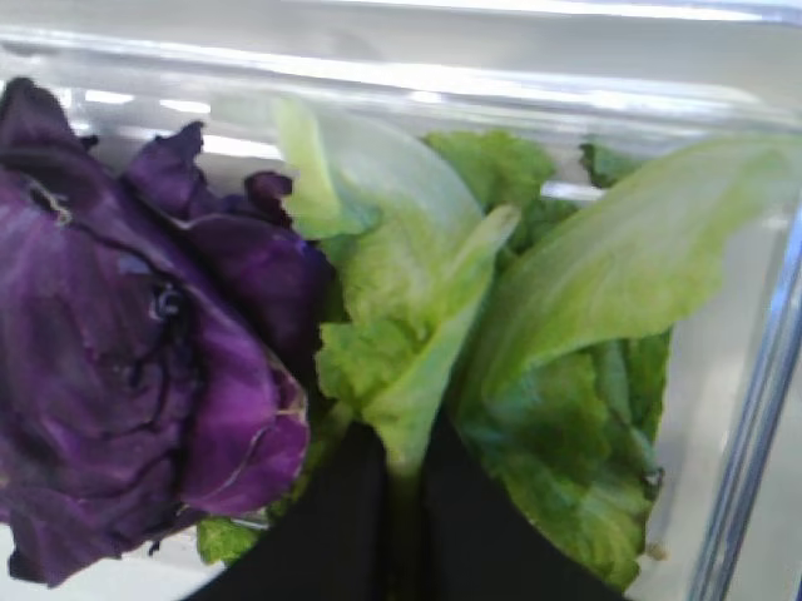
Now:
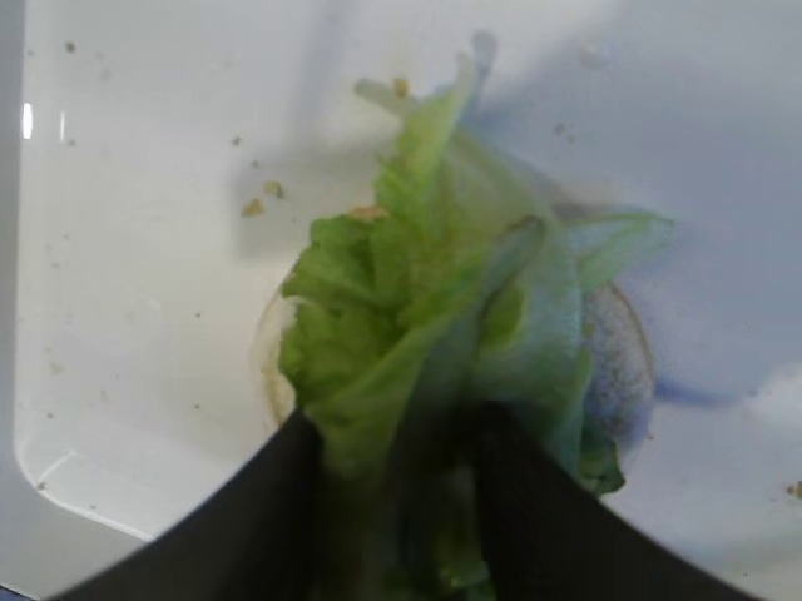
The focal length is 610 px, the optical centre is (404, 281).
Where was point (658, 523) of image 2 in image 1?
out of view
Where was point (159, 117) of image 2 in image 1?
out of view
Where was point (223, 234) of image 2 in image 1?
out of view
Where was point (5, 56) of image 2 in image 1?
out of view
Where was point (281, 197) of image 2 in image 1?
out of view
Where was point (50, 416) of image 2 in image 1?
out of view
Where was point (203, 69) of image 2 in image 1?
out of view
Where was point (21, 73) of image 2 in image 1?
out of view
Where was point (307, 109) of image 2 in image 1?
out of view
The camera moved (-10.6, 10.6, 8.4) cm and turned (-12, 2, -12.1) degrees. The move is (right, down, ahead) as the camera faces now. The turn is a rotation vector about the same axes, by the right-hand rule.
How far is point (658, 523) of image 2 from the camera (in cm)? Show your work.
In image 1: out of view, so can't triangulate
Depth by eye: about 15.3 cm
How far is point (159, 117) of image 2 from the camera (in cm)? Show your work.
In image 1: out of view, so can't triangulate
Depth by eye: about 13.6 cm
